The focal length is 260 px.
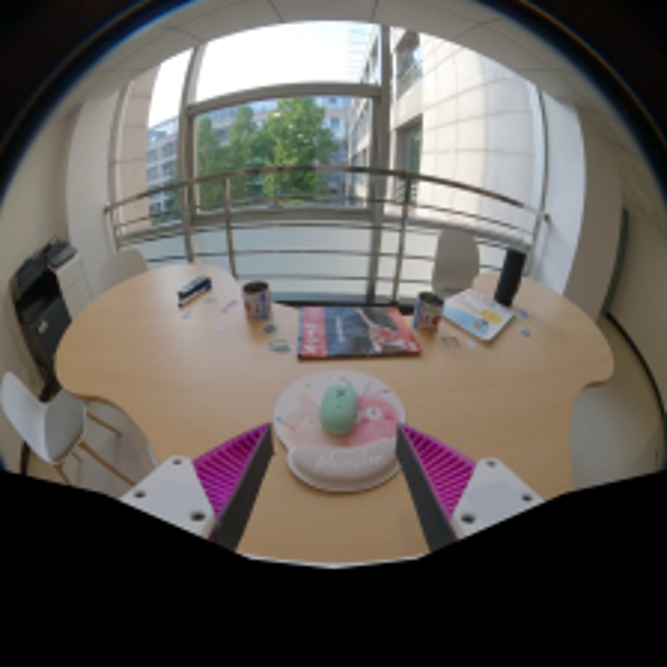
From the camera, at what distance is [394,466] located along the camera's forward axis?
1.152 ft

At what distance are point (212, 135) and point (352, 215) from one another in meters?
1.338

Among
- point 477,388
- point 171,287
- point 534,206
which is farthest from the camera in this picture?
point 534,206

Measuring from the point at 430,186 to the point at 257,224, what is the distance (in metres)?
1.361

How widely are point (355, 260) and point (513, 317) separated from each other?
56.53 inches

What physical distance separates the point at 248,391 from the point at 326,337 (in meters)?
0.223

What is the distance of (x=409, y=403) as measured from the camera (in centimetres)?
46.4

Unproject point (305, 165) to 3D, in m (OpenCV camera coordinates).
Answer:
(-0.204, -1.185, 1.564)

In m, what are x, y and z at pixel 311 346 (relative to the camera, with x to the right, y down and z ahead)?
(-0.051, 0.032, 0.581)

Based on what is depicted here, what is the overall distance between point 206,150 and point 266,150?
520 millimetres

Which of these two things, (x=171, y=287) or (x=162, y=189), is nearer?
(x=171, y=287)

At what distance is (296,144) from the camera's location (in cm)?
149.0

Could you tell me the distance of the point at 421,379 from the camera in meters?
0.515

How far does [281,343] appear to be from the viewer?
596 millimetres

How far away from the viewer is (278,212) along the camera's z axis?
181.0cm

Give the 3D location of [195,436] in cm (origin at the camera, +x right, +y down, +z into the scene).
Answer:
(-24.0, 17.9, 37.8)

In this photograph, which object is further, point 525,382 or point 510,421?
point 525,382

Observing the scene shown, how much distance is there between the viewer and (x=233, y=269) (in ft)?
6.470

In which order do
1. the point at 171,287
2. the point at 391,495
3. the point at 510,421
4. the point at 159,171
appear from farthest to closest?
the point at 159,171, the point at 171,287, the point at 510,421, the point at 391,495

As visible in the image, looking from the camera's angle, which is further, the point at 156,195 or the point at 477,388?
the point at 156,195

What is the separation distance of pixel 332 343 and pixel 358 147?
1.645 meters

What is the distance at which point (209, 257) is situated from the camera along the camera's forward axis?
198.8 cm

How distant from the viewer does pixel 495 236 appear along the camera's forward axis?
188.5 centimetres
